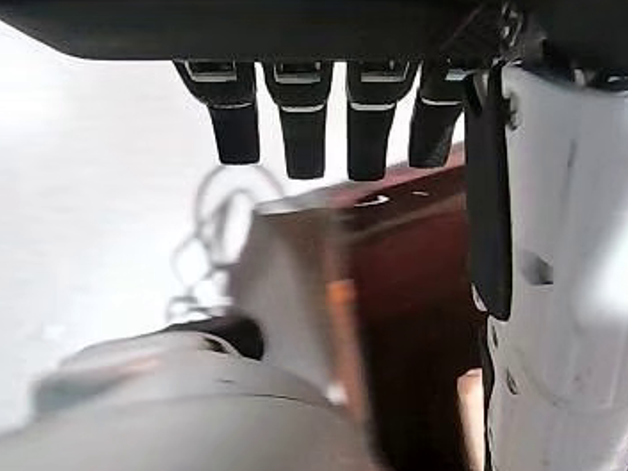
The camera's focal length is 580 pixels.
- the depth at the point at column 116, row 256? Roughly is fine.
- 601 mm
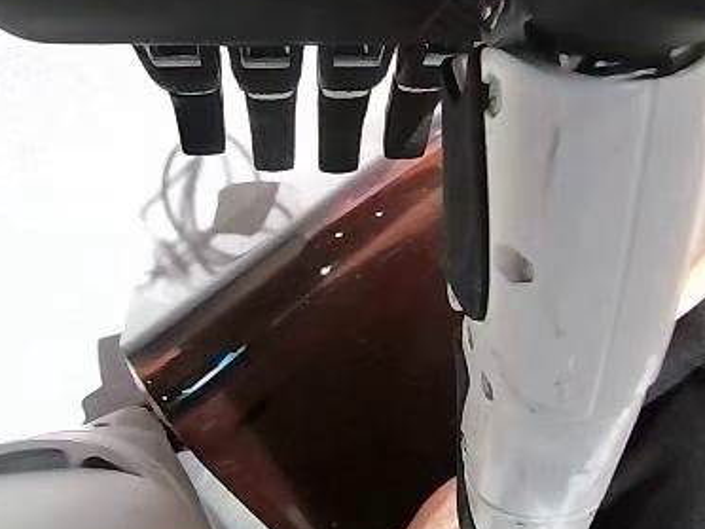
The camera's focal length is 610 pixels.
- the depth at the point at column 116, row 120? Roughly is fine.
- 585 mm
